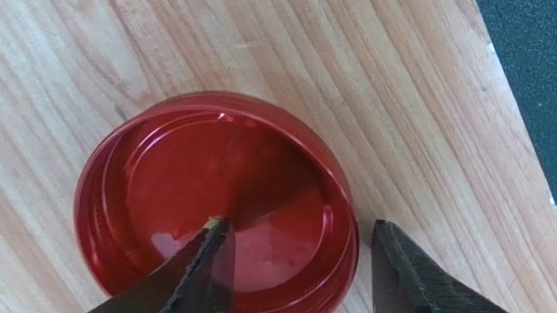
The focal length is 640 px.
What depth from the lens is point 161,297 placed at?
0.317 feet

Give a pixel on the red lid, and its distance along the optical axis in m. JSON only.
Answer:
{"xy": [260, 170], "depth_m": 0.146}

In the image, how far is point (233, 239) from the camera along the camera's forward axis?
0.494 ft

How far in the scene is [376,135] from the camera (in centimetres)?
14.1

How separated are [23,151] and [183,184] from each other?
4.0cm

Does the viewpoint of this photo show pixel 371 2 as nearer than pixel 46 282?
Yes

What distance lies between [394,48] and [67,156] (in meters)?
0.082

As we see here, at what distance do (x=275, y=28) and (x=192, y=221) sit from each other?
5.1 centimetres

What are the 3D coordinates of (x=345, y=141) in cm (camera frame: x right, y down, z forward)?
(1.5, -0.3, 14.3)

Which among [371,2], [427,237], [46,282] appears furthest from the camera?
[46,282]

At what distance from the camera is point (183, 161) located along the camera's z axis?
148mm

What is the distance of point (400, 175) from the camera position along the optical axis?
0.145 metres

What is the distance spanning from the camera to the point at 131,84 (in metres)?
0.144

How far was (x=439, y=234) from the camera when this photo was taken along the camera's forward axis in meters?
0.150

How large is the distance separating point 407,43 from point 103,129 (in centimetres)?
7.2

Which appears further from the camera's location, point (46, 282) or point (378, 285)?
point (46, 282)

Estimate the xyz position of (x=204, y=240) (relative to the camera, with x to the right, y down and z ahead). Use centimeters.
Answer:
(-1.5, 1.7, 12.9)

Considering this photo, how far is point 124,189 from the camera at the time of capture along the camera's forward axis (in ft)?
0.505
